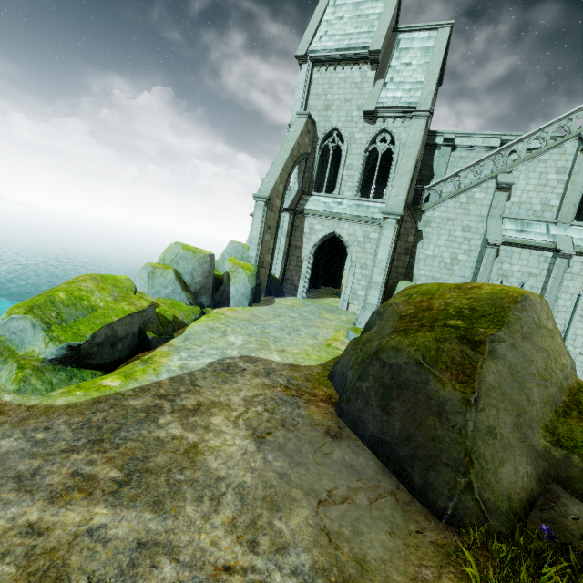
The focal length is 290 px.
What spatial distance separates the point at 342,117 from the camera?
18.9m

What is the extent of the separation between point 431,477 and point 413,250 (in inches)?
636

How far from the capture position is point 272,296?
1891 cm

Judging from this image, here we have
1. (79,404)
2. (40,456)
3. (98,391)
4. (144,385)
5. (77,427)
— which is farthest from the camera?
(144,385)

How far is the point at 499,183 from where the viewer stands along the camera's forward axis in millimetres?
15914

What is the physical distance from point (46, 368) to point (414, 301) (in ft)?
27.4

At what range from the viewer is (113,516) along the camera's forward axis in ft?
10.8

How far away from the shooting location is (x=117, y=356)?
24.2 ft

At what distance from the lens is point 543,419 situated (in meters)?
5.25

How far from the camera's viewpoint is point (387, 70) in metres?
18.4

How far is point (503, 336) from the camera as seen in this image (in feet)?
18.6

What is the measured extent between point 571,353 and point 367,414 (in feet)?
53.1

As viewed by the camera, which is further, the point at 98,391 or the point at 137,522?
the point at 98,391

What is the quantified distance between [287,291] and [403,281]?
26.1 feet

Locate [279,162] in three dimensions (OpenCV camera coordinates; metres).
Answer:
(-0.72, -7.50, 16.95)

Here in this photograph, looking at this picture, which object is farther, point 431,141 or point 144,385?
point 431,141

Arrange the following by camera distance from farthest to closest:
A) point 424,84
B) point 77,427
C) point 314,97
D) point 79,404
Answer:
point 314,97
point 424,84
point 79,404
point 77,427

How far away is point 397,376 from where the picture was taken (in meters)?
5.66

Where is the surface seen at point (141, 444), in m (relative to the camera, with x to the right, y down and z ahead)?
(-2.29, 2.34, 4.45)

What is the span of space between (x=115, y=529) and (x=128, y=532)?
0.50 ft

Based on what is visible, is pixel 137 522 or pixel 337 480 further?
pixel 337 480

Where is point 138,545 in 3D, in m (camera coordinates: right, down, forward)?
(-1.60, 2.66, 3.06)

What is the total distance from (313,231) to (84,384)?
15790 mm
